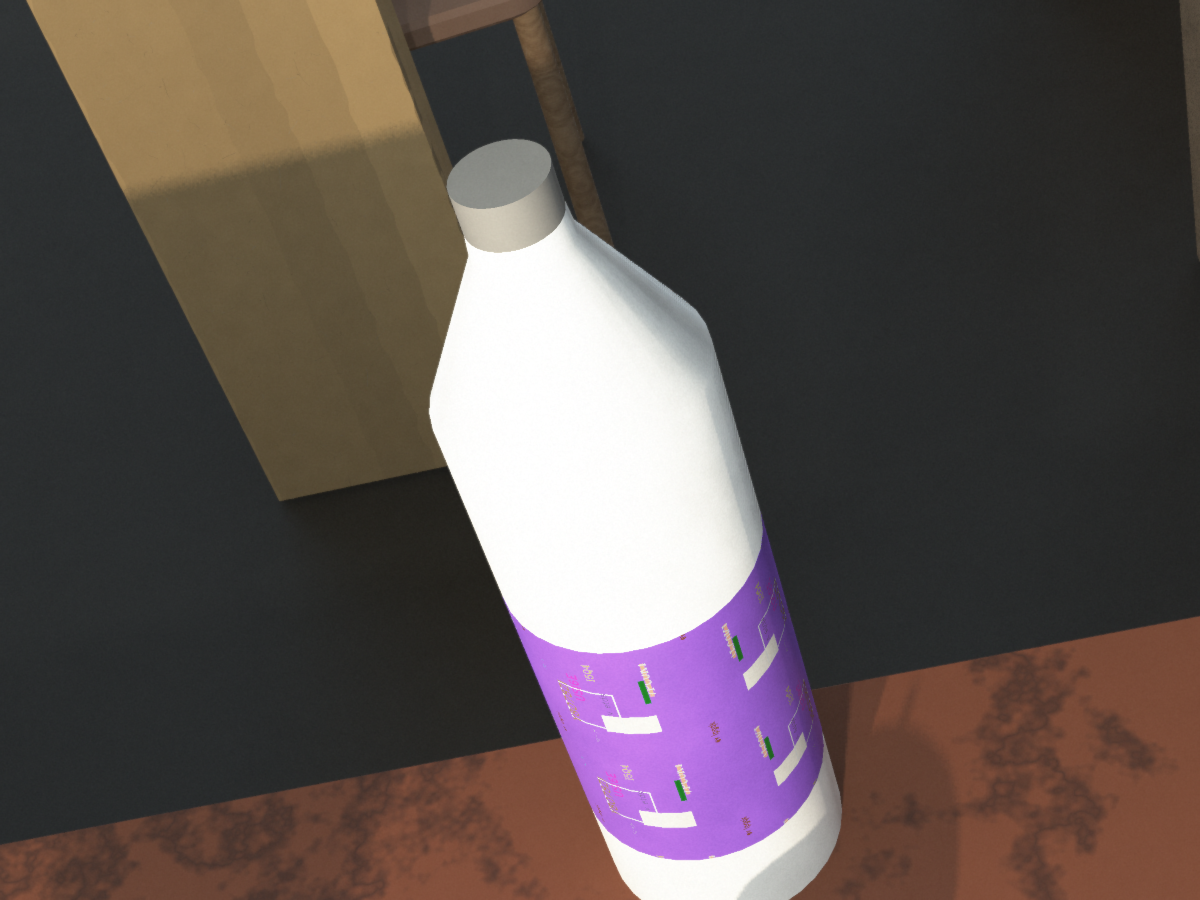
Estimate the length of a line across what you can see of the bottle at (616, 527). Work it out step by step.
True span ~ 8.5 cm
Endpoints: (490, 564), (753, 489)
Apparent span = sqrt((753 - 490)**2 + (564 - 489)**2) = 273 px
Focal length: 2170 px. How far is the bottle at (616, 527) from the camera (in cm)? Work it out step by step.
Distance from the camera = focal length * true span / apparent span = 2170 * 8.5 / 273 = 67.6 cm
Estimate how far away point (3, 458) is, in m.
2.487
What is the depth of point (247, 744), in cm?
209.0
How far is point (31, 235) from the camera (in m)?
2.793
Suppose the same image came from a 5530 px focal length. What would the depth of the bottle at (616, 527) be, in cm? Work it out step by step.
Distance from the camera = focal length * true span / apparent span = 5530 * 8.5 / 273 = 172.2 cm
